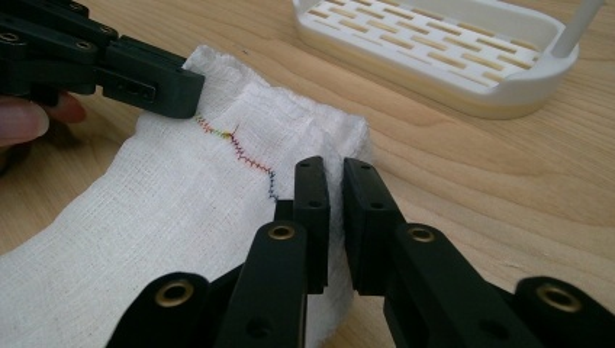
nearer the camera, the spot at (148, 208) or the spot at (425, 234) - the spot at (425, 234)
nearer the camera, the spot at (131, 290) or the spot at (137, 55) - the spot at (131, 290)
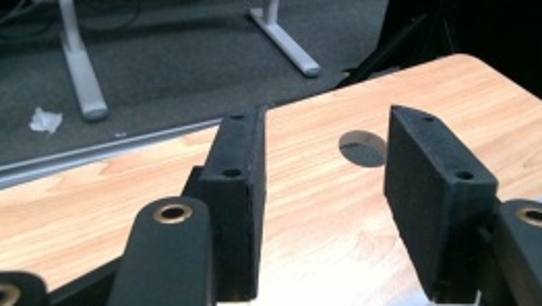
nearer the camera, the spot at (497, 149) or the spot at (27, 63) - the spot at (497, 149)
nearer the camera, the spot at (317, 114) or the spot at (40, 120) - the spot at (317, 114)
